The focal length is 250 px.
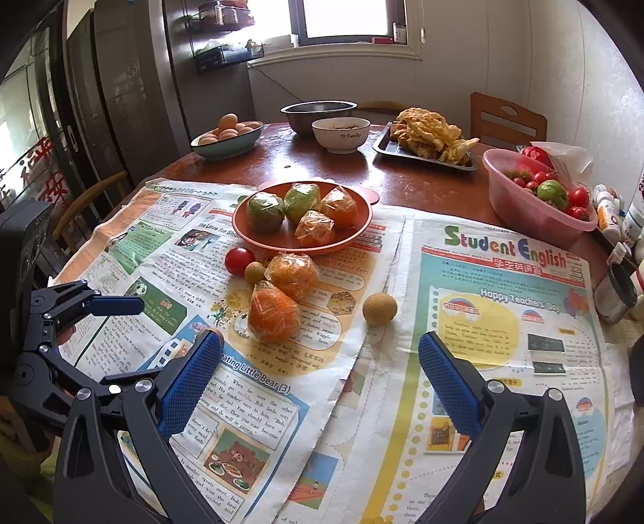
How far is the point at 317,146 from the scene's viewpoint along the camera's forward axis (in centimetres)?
47.8

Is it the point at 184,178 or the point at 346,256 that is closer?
the point at 346,256

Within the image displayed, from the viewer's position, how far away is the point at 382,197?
31.8 centimetres

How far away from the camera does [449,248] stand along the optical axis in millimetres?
237

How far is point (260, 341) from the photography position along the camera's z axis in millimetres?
169

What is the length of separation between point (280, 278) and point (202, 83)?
1.04 meters

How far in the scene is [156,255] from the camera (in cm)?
26.4

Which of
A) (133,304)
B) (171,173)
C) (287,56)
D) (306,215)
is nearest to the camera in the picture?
(133,304)

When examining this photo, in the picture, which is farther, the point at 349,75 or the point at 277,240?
the point at 349,75

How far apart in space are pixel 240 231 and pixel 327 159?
0.26 meters

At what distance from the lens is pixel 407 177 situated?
14.04 inches

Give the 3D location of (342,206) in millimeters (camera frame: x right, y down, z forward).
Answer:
(23, -59, 242)

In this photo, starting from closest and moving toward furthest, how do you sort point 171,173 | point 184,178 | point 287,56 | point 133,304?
point 133,304 → point 184,178 → point 171,173 → point 287,56

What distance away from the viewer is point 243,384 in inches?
6.24

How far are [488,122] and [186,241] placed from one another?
3.813 ft

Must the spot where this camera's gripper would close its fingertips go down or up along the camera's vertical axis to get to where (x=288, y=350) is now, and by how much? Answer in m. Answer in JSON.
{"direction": "down", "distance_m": 0.027}

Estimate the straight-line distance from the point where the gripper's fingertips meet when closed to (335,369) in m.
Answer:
0.05

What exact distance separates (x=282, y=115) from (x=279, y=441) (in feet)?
4.59

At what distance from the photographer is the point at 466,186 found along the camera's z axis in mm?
339

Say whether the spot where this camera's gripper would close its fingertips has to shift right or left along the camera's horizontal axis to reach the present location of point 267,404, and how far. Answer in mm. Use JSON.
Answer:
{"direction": "left", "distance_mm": 37}

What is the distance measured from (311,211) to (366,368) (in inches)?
6.13

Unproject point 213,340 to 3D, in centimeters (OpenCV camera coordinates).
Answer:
(-4.9, 3.4, 10.3)

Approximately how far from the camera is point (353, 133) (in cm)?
38.8

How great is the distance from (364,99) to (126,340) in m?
1.31

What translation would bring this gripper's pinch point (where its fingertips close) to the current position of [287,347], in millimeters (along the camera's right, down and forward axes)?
(-25, 25, 51)

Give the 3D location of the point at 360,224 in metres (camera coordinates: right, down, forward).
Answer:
(0.043, -0.044, 0.255)

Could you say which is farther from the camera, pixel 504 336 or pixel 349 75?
pixel 349 75
